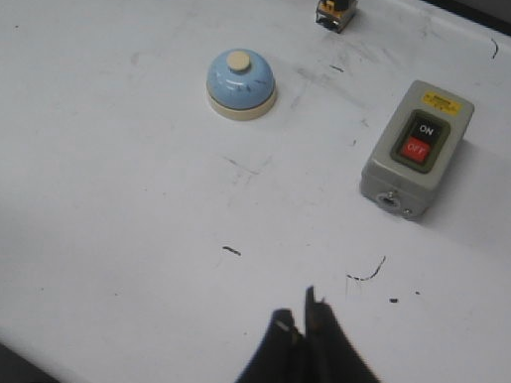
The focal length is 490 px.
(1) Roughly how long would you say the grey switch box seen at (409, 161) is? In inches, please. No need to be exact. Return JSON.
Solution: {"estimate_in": 4}
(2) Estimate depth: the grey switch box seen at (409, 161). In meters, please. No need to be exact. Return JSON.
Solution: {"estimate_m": 0.36}
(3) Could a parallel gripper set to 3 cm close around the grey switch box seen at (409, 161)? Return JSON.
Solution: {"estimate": false}
